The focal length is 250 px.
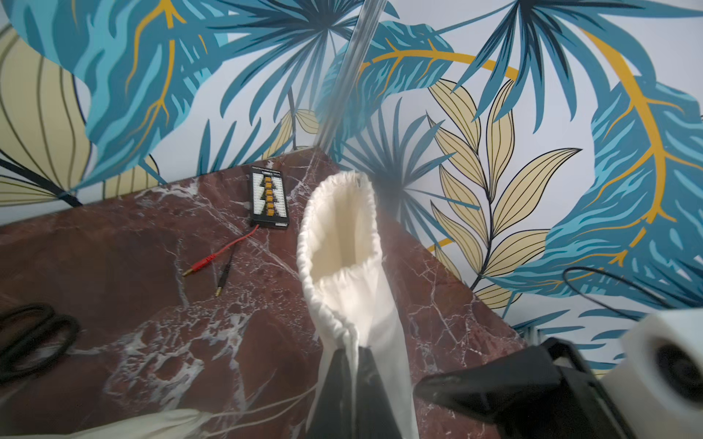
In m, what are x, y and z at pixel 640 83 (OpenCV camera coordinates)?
(0.464, -0.203, 0.393)

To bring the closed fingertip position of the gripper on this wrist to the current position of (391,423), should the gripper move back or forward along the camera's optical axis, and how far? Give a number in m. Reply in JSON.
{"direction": "back", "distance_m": 0.035}

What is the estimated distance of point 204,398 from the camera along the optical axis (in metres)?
0.275

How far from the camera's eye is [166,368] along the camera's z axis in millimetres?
277

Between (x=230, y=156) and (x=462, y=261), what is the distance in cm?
62.1

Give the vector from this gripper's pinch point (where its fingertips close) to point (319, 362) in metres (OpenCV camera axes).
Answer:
(-0.045, 0.142, 0.257)

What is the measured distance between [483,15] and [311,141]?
48.3cm

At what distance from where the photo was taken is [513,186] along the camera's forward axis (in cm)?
53.8

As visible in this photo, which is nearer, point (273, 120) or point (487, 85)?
point (487, 85)

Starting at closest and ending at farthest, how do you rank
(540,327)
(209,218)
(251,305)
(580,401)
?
(580,401) → (251,305) → (209,218) → (540,327)

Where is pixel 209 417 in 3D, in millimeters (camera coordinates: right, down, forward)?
(-153, 201, 265)

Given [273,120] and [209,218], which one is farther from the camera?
[273,120]

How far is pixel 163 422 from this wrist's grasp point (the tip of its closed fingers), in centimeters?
23.7

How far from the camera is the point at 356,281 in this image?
131 millimetres

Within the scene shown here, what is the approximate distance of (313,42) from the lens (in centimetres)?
50.8

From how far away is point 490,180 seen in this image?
1.829 ft

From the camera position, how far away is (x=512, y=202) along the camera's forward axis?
0.549 m

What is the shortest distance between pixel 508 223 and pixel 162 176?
713 millimetres

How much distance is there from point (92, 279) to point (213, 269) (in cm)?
12.9

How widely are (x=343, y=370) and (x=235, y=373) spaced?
0.964ft

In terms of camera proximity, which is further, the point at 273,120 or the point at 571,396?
the point at 273,120

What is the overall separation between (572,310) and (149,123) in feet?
2.921

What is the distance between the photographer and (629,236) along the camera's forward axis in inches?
18.29

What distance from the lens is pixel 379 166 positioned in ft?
2.303

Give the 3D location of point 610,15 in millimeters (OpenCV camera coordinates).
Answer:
(407, -298, 386)

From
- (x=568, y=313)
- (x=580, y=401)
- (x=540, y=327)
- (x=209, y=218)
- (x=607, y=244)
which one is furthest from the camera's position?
(x=540, y=327)

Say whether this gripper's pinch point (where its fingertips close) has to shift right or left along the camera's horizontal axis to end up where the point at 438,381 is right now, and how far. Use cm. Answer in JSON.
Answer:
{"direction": "right", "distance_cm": 5.1}
